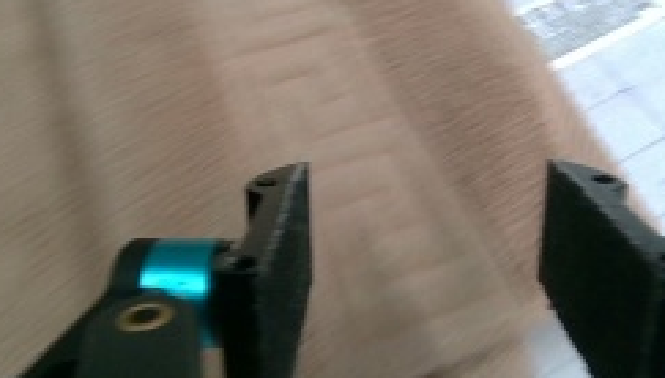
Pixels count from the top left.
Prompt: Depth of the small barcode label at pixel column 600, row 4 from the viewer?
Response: About 7.8 inches from the camera.

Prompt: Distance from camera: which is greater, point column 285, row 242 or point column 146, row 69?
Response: It would be point column 146, row 69.

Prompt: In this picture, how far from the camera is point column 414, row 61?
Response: I'd estimate 7.3 inches.

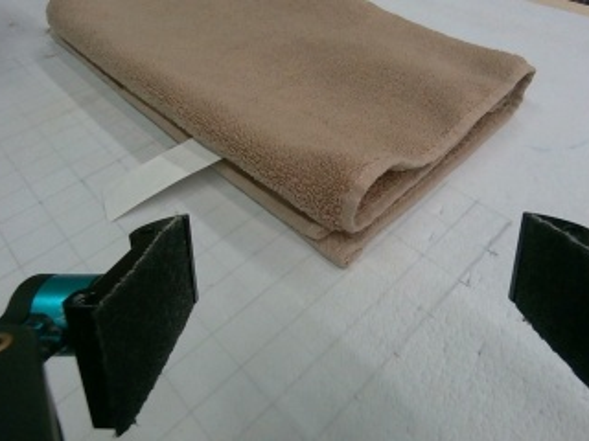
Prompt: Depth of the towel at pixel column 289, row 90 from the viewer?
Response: About 9.7 inches from the camera.

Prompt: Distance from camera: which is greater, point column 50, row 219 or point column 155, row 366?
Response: It would be point column 50, row 219.

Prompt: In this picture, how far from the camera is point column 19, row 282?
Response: I'd estimate 7.7 inches.

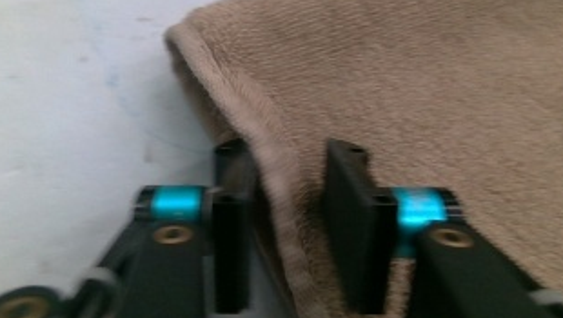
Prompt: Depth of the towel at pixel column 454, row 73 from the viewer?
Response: About 5.2 inches from the camera.

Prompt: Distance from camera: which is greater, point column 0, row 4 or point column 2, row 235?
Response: It would be point column 0, row 4.

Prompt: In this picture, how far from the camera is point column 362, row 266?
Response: I'd estimate 3.0 inches.

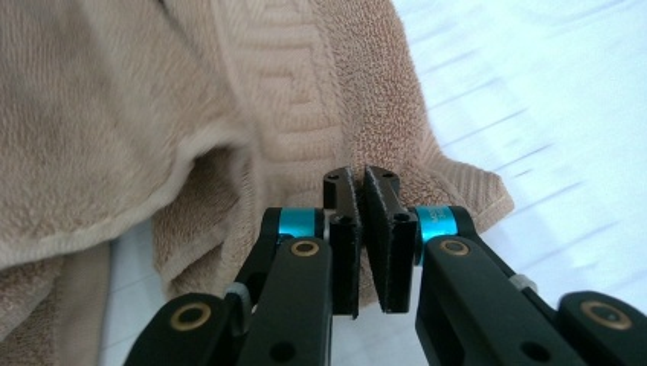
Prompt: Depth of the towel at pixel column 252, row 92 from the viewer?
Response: About 5.3 inches from the camera.

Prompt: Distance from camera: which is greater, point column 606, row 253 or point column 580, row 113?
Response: It would be point column 580, row 113.

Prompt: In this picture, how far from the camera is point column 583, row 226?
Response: I'd estimate 5.2 inches.

